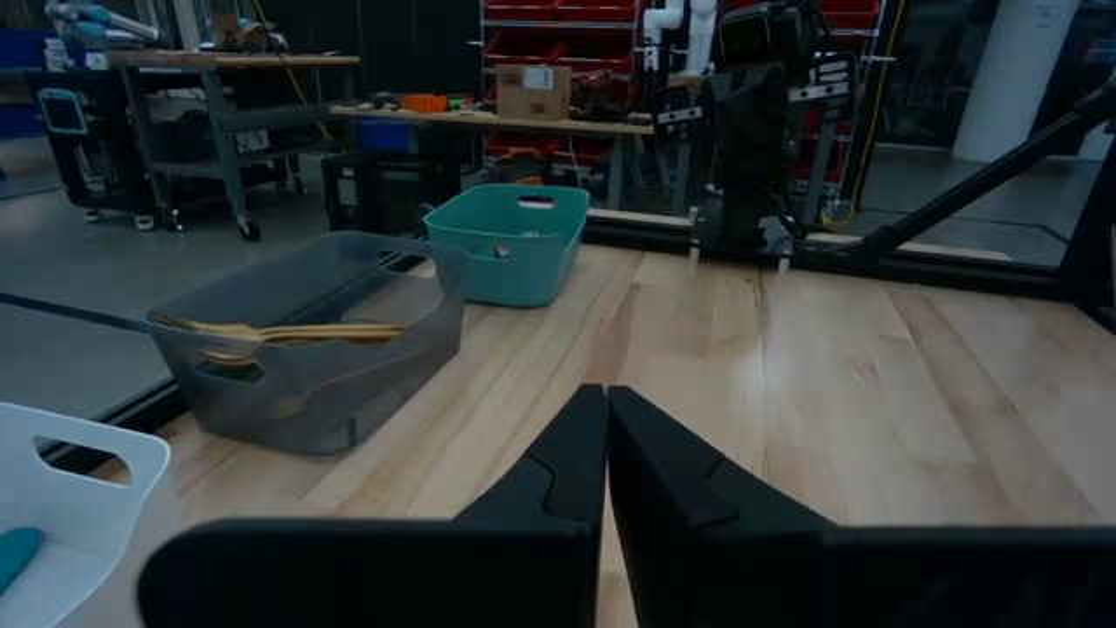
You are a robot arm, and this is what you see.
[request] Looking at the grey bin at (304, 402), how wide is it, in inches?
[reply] 7.9 inches
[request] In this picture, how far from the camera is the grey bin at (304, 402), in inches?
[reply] 12.6 inches
